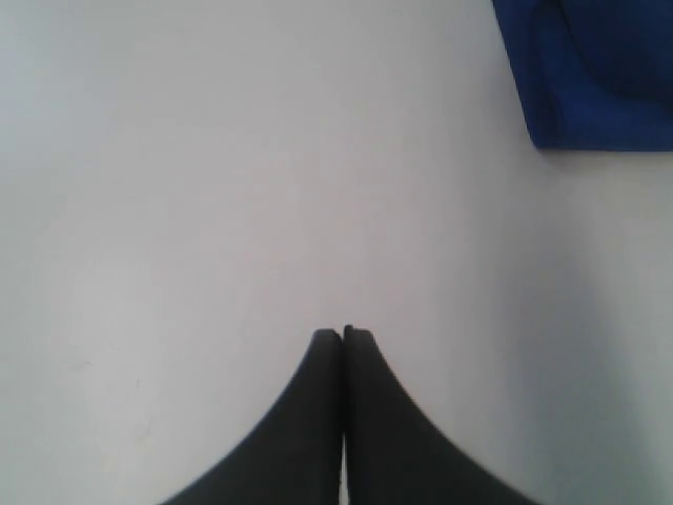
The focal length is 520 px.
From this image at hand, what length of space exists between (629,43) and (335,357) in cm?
32.0

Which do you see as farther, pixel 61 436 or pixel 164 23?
pixel 164 23

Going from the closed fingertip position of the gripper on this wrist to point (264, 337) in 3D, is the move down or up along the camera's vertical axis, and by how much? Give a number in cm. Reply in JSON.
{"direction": "down", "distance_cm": 3.0}

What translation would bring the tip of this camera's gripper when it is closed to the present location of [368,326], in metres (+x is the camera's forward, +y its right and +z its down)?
(0.181, 0.018, 0.025)

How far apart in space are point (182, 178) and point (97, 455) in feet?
0.520

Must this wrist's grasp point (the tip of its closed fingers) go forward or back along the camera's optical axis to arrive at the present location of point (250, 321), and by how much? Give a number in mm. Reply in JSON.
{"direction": "forward", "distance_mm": 177}

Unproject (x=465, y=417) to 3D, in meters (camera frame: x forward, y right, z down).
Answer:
(0.290, 0.073, 0.104)

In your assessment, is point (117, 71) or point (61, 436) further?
point (117, 71)

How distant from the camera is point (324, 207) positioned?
0.320 metres

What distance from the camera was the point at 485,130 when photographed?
343 mm

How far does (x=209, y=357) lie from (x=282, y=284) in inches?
2.23

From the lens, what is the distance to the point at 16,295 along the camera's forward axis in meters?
0.292

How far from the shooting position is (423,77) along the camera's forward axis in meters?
0.350

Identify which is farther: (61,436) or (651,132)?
(651,132)

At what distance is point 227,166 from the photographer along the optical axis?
0.323 meters

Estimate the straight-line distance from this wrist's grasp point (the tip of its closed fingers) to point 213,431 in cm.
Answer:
18.8

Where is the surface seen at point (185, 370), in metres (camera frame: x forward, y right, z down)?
(0.286, -0.082, 0.078)

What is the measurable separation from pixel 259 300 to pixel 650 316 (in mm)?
234

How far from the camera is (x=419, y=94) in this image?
34.7cm

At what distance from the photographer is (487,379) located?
29.7cm

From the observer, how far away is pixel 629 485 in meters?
0.285

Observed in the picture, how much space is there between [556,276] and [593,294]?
0.078 ft

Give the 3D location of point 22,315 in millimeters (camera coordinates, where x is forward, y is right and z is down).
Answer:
(289, -173, 47)

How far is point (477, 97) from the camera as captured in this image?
1.145 feet

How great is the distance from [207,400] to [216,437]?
1.9 centimetres
